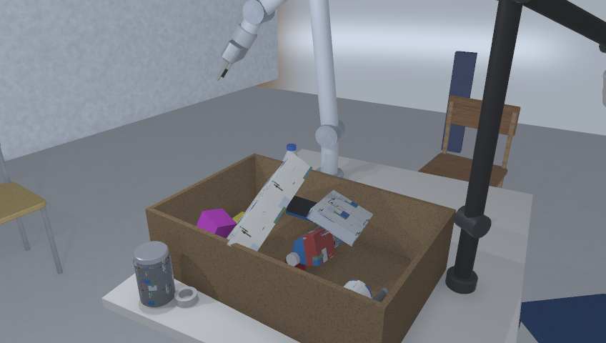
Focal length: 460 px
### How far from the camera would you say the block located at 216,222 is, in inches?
About 43.2 inches.

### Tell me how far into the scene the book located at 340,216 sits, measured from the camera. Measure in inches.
It's about 40.6 inches away.

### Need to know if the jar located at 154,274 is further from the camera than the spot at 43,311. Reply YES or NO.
NO

